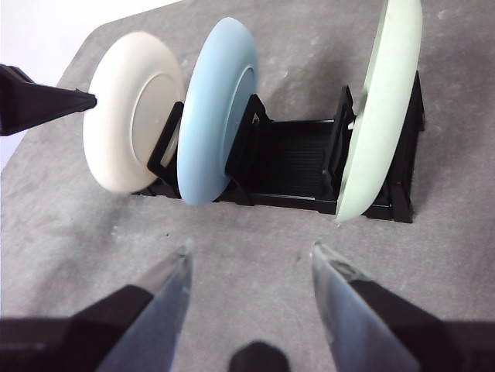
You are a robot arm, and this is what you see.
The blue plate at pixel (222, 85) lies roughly 20 centimeters from the fingertips.
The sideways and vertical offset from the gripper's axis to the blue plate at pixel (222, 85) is 3 centimeters left and 4 centimeters up.
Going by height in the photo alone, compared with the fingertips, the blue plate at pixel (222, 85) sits higher.
